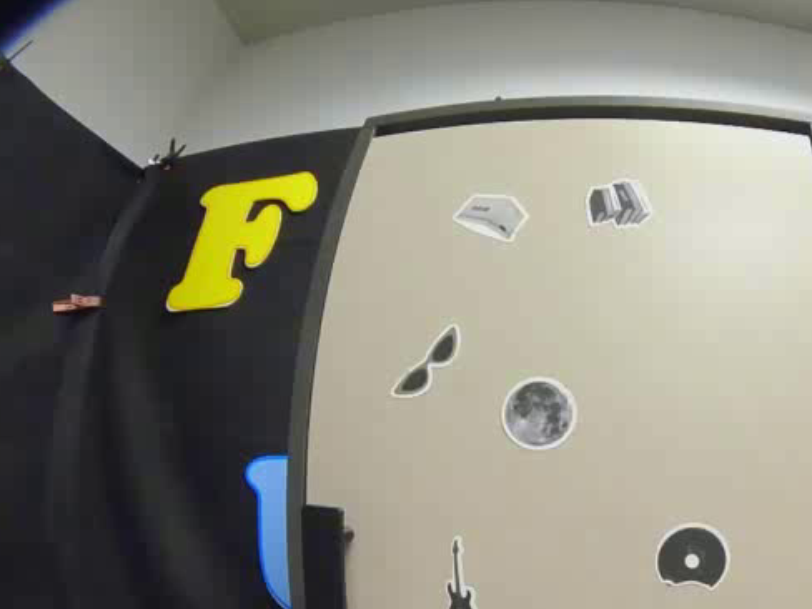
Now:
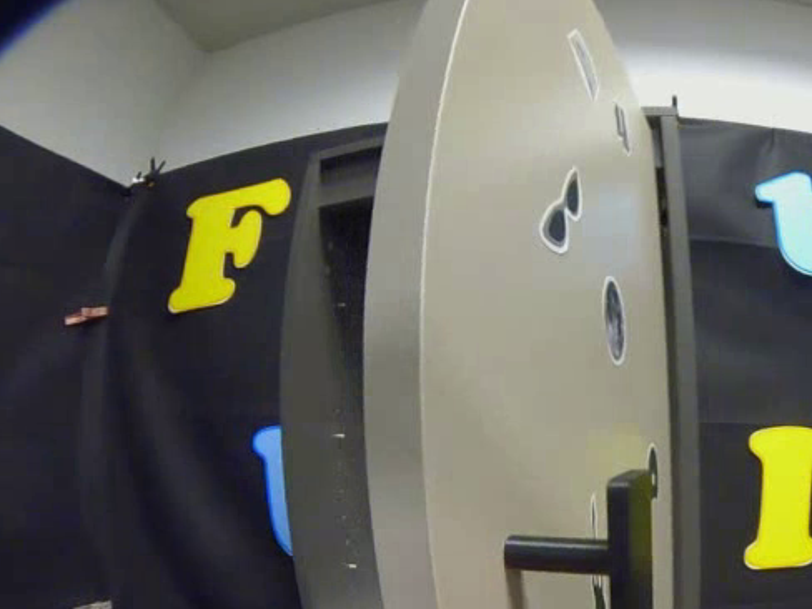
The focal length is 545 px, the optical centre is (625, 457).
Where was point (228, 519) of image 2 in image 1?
[214, 554]
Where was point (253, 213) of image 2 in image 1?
[273, 208]
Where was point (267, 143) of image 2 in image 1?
[297, 134]
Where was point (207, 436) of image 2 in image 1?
[194, 457]
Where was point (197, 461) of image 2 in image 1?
[180, 484]
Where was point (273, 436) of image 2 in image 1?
[275, 467]
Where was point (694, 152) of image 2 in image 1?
hidden
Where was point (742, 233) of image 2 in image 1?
hidden
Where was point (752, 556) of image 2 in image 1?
out of view
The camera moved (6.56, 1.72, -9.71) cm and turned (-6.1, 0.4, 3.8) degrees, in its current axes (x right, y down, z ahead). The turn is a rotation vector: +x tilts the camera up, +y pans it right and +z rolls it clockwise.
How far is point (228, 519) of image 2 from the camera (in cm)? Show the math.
In image 1: (214, 554)
Lens distortion: too large to triangulate
Depth ≈ 74.5 cm
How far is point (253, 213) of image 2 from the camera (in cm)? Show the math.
In image 1: (273, 208)
Lens distortion: too large to triangulate
Depth ≈ 70.5 cm
